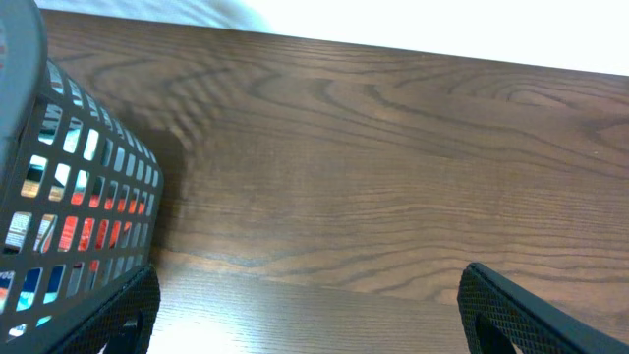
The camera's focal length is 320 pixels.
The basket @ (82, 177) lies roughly 0.232 m from the fingertips.
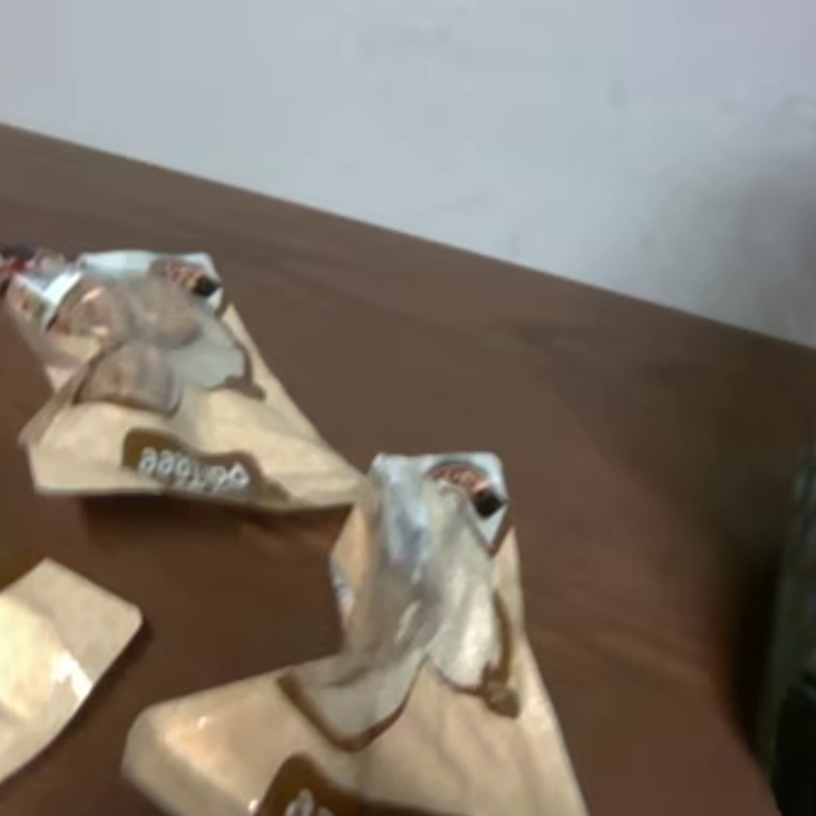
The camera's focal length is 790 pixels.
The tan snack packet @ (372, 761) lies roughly 0.150 m from the fingertips.
